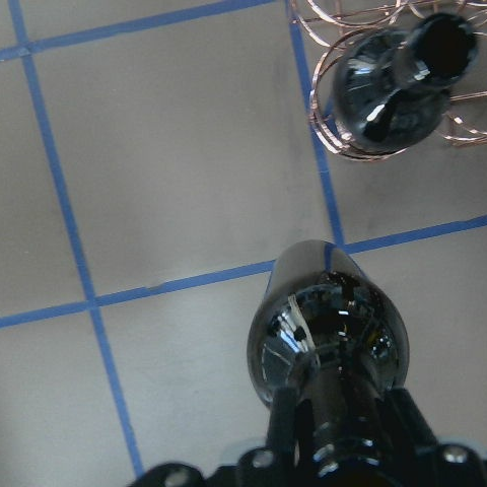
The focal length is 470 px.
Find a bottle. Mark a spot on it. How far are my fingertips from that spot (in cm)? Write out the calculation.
Where the fingertips would meet: at (342, 416), depth ≈ 16.0 cm
Bottle: at (396, 75), depth ≈ 21.6 cm
Ahead = object depth - fingertip depth = 21.6 - 16.0 = 5.6 cm
Right of the fingertips ≈ 2.9 cm
Down from the fingertips ≈ -13.6 cm
Total distance = √(ahead² + right² + down²) = √(5.6² + 2.9² + (-13.6)²) = 15.0 cm
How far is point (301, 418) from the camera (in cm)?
13.5
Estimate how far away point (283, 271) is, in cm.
26.3
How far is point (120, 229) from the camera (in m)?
0.442
